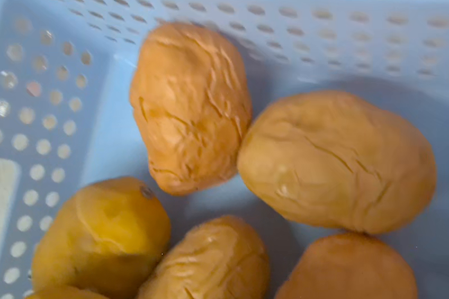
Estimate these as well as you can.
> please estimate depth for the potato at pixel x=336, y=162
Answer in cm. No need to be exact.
about 16 cm
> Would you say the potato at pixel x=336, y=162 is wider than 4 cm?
yes
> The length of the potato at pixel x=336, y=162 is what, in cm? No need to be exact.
about 9 cm
